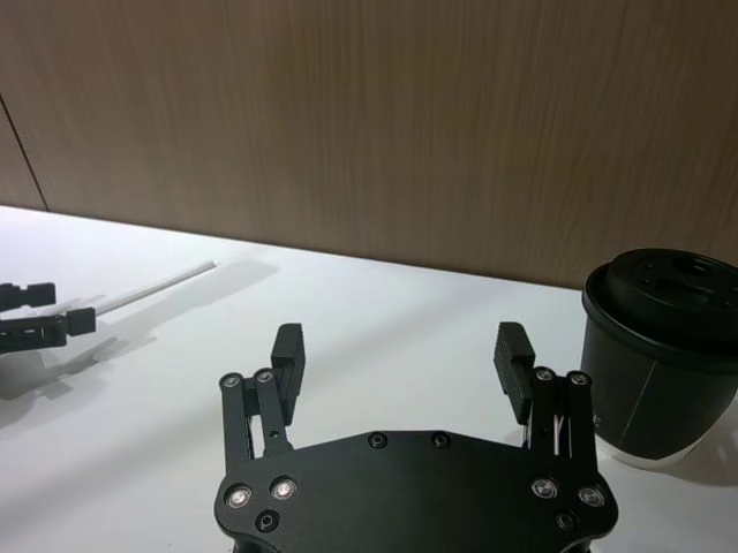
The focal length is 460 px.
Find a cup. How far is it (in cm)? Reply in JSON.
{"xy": [663, 357], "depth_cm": 20.2}
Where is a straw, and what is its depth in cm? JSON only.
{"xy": [157, 287], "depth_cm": 43.0}
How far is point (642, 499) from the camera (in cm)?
24.3
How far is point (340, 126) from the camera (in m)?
0.407
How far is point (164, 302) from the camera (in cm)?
41.5
